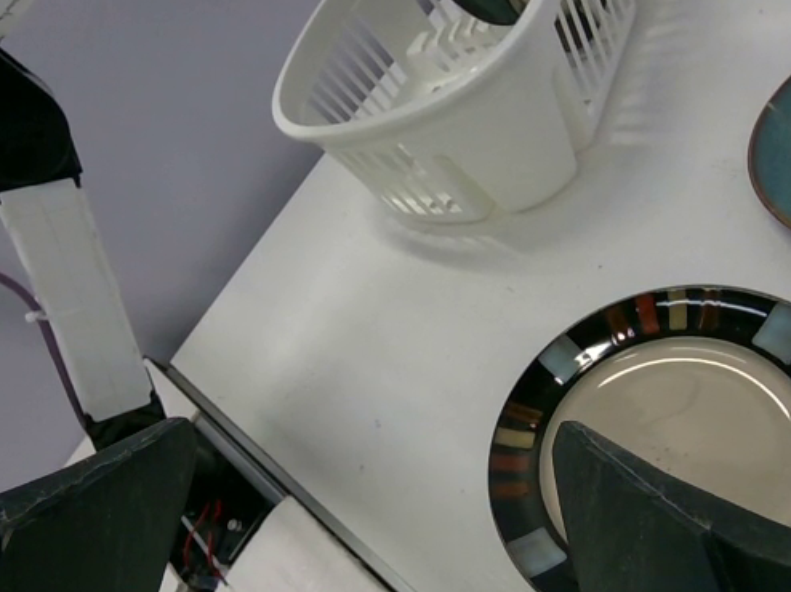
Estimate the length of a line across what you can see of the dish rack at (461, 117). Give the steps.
Actual size ≈ 31.3 cm
Edge pixels: (274, 98), (606, 98)
Size in the image = 606 − 274 = 332 px
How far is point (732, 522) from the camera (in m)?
0.085
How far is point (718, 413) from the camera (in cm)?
36.6
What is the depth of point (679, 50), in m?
0.553
